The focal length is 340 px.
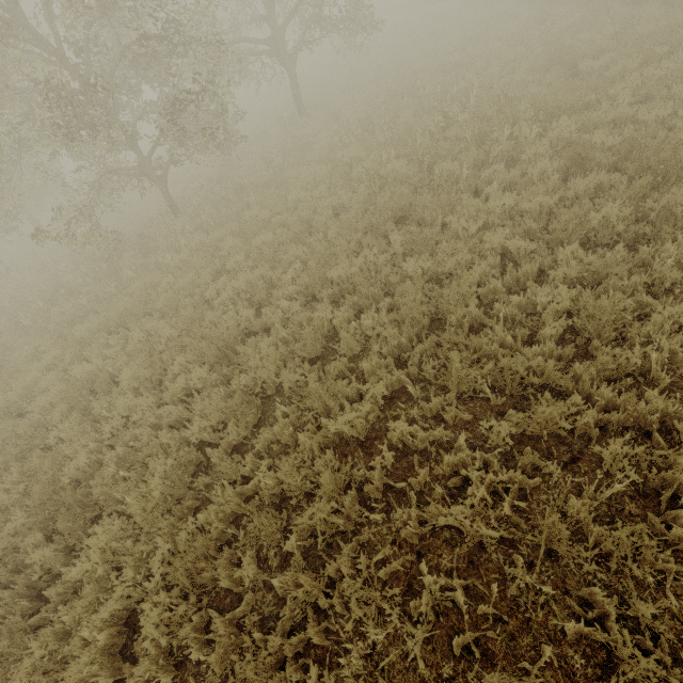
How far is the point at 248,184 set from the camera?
11188mm

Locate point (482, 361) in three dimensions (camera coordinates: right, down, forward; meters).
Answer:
(1.65, 0.23, 3.97)

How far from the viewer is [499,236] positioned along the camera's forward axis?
563 cm

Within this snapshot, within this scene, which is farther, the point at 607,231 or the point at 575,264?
the point at 607,231

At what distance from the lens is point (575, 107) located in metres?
7.78

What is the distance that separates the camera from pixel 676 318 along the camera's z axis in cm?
374

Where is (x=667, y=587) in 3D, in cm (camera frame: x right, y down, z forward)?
(257, 194, 270)

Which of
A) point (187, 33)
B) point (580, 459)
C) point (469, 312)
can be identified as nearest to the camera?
point (580, 459)

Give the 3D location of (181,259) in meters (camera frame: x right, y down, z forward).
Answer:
(-4.74, -2.43, 10.15)

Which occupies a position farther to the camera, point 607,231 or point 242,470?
point 607,231

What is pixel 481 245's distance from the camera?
6.20 metres

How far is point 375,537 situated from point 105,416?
18.3 feet

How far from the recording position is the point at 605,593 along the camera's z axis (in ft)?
8.43

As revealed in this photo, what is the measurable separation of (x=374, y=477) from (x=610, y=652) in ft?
7.53

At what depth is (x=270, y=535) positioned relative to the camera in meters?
3.76

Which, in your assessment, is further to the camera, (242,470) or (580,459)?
(242,470)

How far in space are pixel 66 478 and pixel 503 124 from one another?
10717mm

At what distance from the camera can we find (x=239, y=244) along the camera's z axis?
28.1 ft

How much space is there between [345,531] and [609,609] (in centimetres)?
234

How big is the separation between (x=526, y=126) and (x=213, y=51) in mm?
8624

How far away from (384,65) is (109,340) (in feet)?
62.6

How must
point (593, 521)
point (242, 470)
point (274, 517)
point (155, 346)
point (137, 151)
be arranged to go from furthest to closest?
point (137, 151) → point (155, 346) → point (242, 470) → point (274, 517) → point (593, 521)

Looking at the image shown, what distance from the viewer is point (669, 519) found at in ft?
9.61
